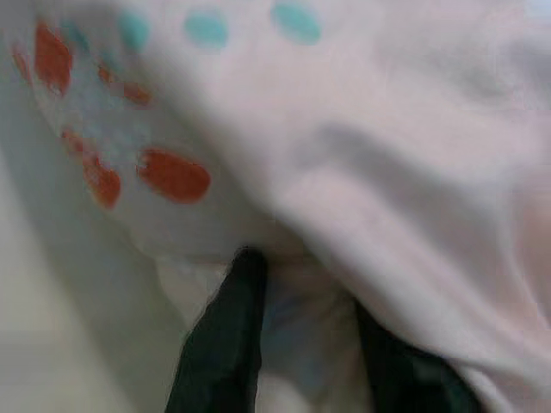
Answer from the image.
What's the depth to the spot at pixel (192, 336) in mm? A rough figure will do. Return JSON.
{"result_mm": 67}

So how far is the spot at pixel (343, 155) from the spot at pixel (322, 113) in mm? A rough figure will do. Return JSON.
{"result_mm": 9}

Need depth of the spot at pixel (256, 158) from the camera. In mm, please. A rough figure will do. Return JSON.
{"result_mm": 61}

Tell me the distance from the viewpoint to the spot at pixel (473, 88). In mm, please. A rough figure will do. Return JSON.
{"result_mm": 79}

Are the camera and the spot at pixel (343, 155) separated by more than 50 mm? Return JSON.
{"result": true}

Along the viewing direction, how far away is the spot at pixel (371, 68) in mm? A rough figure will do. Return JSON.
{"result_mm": 76}

